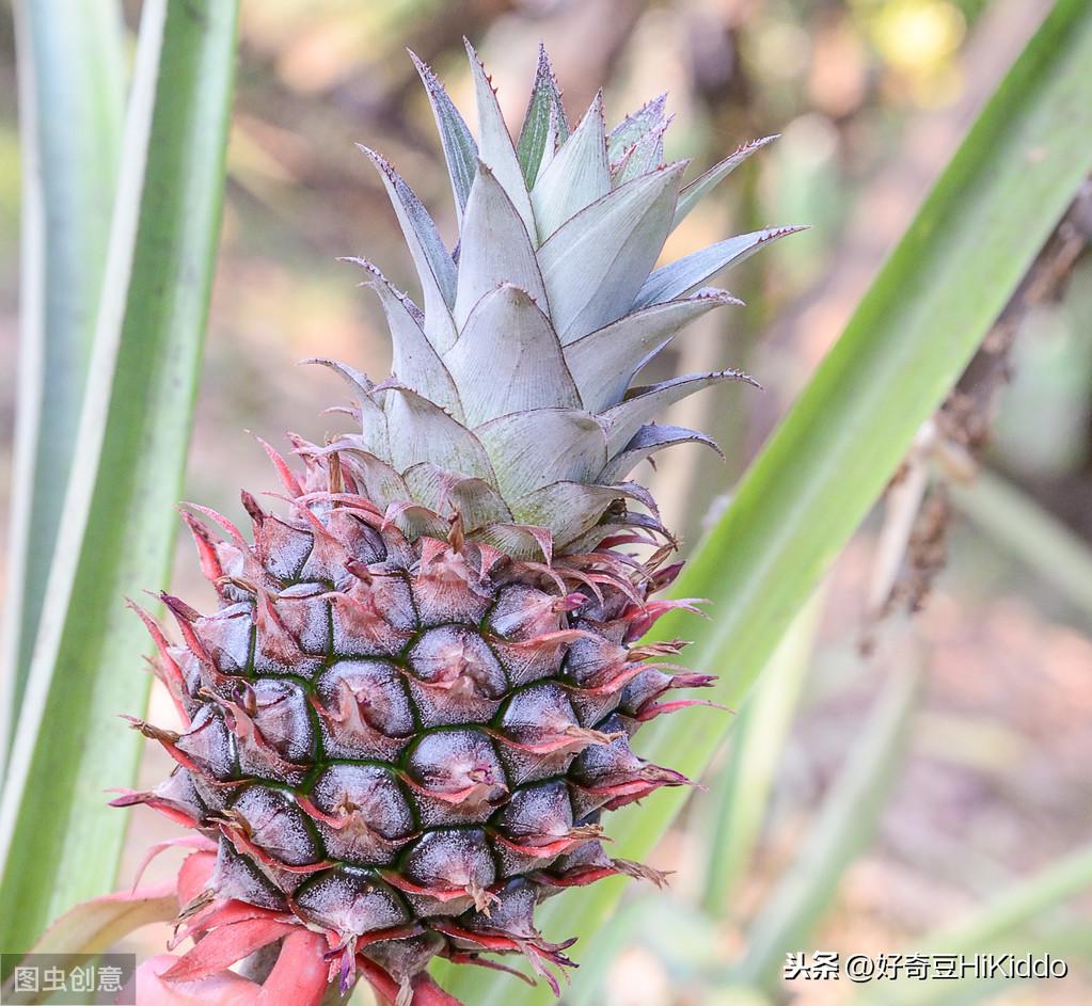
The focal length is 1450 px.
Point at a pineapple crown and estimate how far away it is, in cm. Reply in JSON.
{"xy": [538, 326], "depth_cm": 27.3}
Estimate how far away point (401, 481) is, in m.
0.280
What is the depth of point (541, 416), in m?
0.276
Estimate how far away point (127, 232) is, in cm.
31.8
